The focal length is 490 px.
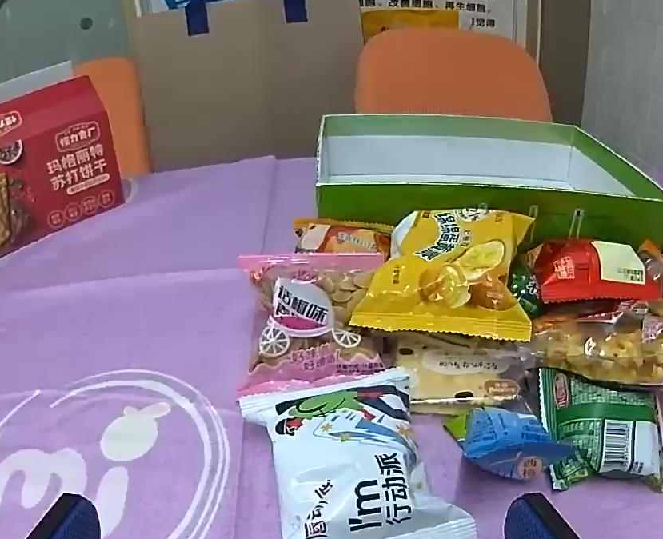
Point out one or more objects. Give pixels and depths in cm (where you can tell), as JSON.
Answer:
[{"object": "red cracker box", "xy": [13, 178], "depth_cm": 40.5}, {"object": "open green box", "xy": [492, 178]}, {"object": "white packet", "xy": [356, 482], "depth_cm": 15.8}, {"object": "purple tablecloth", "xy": [107, 353], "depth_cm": 28.1}]

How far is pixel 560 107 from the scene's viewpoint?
113.2cm

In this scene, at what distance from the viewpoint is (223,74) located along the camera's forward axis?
84.2 centimetres

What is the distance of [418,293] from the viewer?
0.241m

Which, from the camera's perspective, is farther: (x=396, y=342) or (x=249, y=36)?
(x=249, y=36)

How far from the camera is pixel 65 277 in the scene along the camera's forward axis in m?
0.368

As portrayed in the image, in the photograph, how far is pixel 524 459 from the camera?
17.7 cm

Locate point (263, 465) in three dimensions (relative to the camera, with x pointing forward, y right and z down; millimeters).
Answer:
(207, -30, 87)

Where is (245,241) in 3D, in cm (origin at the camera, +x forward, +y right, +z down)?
(39.4, -6.8, -2.3)

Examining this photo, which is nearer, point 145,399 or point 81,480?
point 81,480

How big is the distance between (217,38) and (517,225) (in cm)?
73.4

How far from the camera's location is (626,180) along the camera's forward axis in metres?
0.384

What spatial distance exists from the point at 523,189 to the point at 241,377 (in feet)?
0.703

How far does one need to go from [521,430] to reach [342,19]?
0.845m

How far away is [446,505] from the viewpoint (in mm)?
164

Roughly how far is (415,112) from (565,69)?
0.581 metres

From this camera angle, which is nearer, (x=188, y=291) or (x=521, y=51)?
(x=188, y=291)

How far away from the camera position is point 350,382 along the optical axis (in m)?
0.221
